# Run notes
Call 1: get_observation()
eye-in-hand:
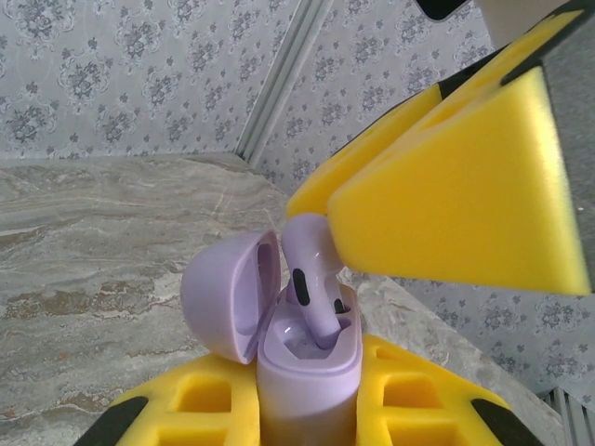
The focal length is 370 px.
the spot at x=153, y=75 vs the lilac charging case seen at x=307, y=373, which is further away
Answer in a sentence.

Between the spot at x=153, y=75 and the lilac charging case seen at x=307, y=373, the more distant from the lens is the spot at x=153, y=75.

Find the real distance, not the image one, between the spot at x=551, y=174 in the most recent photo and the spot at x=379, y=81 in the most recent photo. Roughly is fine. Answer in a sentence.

The distance of the spot at x=551, y=174 in the most recent photo from the spot at x=379, y=81 in the most recent photo is about 67 centimetres.

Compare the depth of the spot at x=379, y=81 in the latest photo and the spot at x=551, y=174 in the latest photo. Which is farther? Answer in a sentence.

Of the spot at x=379, y=81 in the latest photo and the spot at x=551, y=174 in the latest photo, the one with the larger depth is the spot at x=379, y=81 in the latest photo.

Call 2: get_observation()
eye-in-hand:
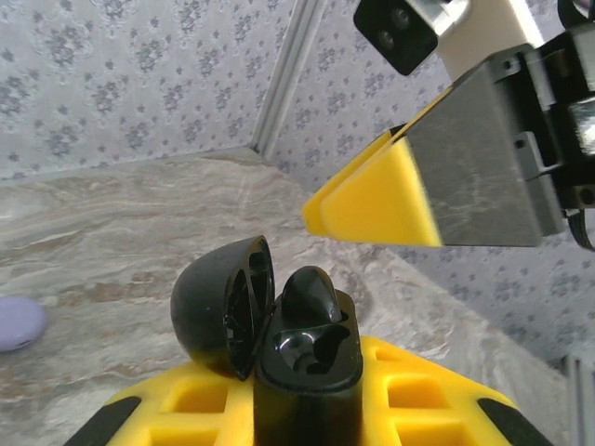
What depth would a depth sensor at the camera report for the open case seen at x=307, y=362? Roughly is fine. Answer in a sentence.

The depth of the open case seen at x=307, y=362 is 7 centimetres.

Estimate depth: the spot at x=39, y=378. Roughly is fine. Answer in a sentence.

Measured from the camera, the spot at x=39, y=378 is 29 centimetres away.

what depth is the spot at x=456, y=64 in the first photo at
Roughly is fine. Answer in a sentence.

Along the camera's viewing axis, the spot at x=456, y=64 in the first photo is 59 centimetres out.

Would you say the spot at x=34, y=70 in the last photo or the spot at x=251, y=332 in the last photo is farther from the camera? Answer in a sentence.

Of the pair the spot at x=34, y=70 in the last photo and the spot at x=251, y=332 in the last photo, the one farther out is the spot at x=34, y=70 in the last photo.

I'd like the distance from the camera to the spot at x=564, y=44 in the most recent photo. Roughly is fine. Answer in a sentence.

The z-distance from the camera to the spot at x=564, y=44 in the most recent photo is 12 centimetres.

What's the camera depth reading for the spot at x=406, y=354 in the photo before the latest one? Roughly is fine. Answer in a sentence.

The distance between the camera and the spot at x=406, y=354 in the photo before the latest one comes out to 8 centimetres.

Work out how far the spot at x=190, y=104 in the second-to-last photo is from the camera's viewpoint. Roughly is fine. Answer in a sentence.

From the lens, the spot at x=190, y=104 in the second-to-last photo is about 62 centimetres away.

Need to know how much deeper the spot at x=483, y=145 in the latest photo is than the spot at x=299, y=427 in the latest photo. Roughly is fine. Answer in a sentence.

Relative to the camera, the spot at x=483, y=145 in the latest photo is deeper than the spot at x=299, y=427 in the latest photo by 5 centimetres.

